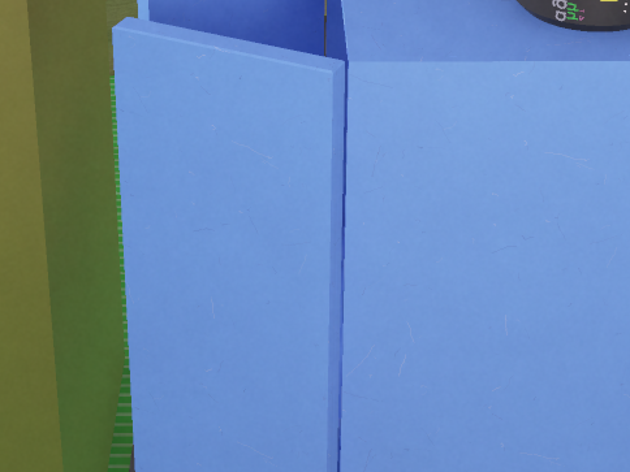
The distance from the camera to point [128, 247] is 36.0 inches.
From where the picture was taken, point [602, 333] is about 35.6 inches away.
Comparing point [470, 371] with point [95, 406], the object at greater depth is point [95, 406].
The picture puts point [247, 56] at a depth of 32.6 inches.
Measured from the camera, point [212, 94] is 33.3 inches away.
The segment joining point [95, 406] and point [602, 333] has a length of 78.1 inches.
